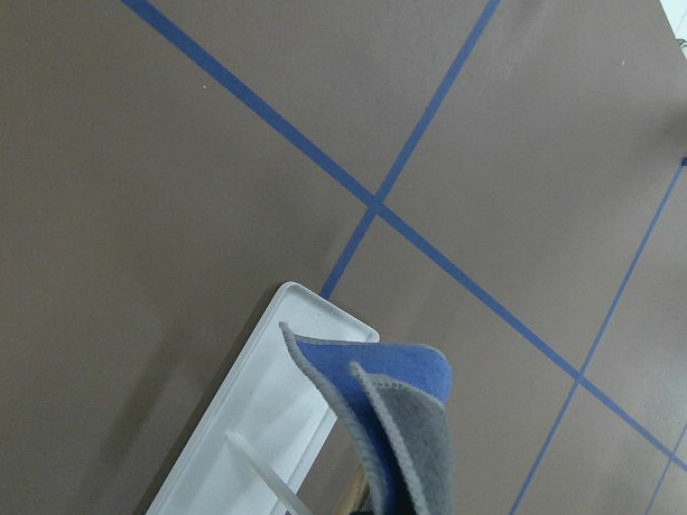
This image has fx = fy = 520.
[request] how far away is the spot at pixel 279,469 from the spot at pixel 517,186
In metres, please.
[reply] 0.337 metres
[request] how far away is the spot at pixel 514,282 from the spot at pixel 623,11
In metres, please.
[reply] 0.310 metres
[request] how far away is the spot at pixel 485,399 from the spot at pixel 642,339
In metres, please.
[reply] 0.324 metres
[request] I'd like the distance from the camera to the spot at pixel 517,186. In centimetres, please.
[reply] 50.6 centimetres
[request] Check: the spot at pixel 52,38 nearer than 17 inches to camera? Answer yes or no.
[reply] yes
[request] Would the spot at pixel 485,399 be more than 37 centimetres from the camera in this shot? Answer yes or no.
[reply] yes
